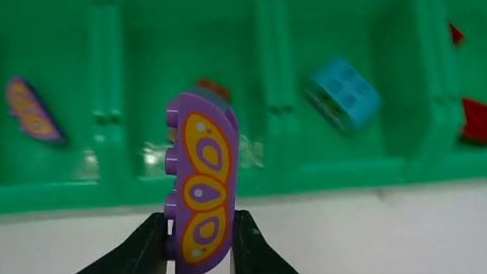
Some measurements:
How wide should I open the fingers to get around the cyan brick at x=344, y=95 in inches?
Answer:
2.3
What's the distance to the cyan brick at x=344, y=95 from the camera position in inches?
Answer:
12.7
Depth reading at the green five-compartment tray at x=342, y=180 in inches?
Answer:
12.7
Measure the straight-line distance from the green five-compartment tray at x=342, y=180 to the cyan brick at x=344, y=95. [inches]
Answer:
2.7
